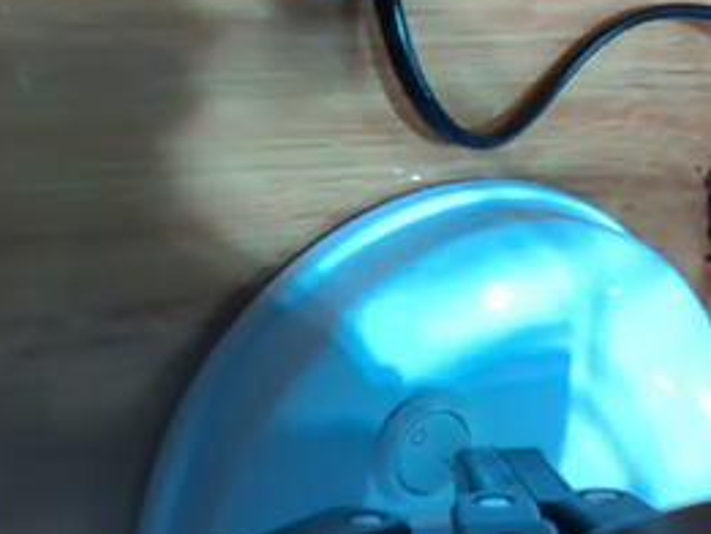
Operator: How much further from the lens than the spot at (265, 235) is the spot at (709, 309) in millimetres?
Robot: Estimated 79 millimeters.
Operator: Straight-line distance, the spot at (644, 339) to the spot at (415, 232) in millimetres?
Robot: I get 59 millimeters.
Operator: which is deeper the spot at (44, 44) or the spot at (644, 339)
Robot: The spot at (644, 339) sits farther back.
